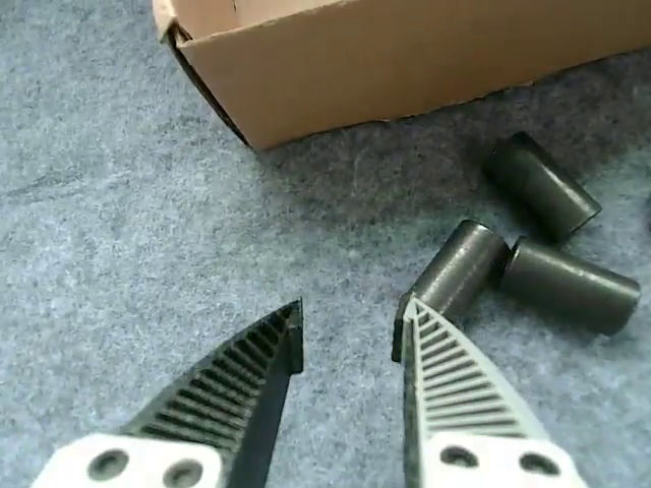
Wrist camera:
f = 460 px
> How far back from the lens is the loose sleeve located at column 458, row 266 (cm)? No need to be exact.
13 centimetres.
> how far apart point column 109, row 118 and the loose sleeve located at column 458, row 266
In cm, please. No need to be exact.
14 centimetres.
> Which is nearer in depth, point column 268, row 39 or point column 109, row 118?
Point column 268, row 39.
> point column 247, row 105 further from lens than point column 32, row 302
No.
> How far is point column 247, row 105 away from point column 24, row 426 (cm)? No need to be exact.
12 centimetres.
> Is the camera more than 9.9 centimetres away from point column 24, row 426?
Yes.
> How far is it from point column 268, row 39 over to point column 348, row 280 (cm)? No need to be exact.
7 centimetres.
> Distance, point column 219, row 306 to point column 32, row 302 (cm)? No need to be exact.
7 centimetres.
